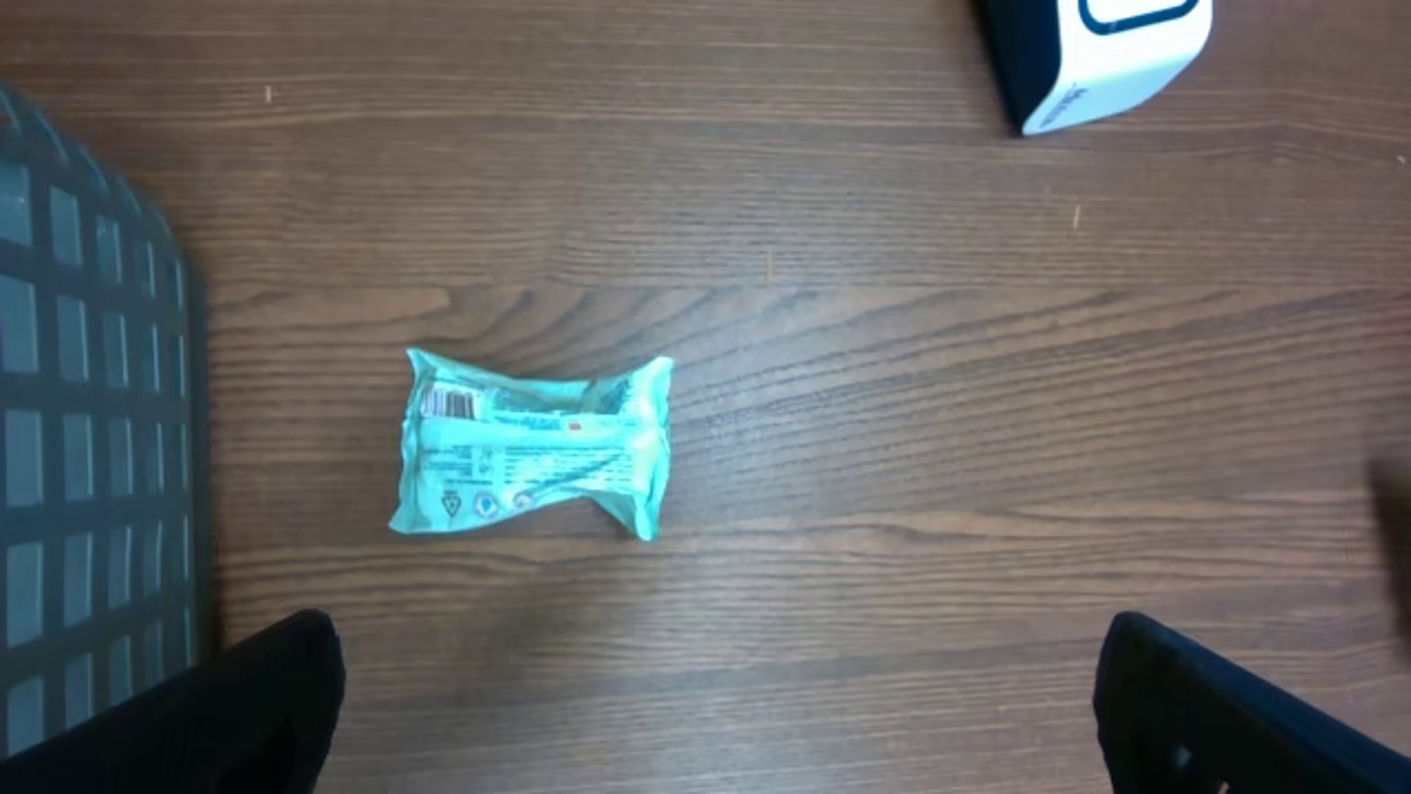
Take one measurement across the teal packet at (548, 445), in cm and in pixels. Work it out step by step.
Physical size ~ 12.3 cm
Edges: (403, 440), (669, 450)
Apparent size = sqrt((669 - 403)**2 + (450 - 440)**2) = 266 px
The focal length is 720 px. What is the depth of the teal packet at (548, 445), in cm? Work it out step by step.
Distance from the camera = focal length * physical size / apparent size = 720 * 12.3 / 266 = 33.3 cm
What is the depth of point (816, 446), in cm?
37.3
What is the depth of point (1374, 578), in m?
0.420
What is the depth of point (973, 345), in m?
0.392
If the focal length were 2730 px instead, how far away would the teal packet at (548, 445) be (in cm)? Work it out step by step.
Distance from the camera = focal length * physical size / apparent size = 2730 * 12.3 / 266 = 126.2 cm
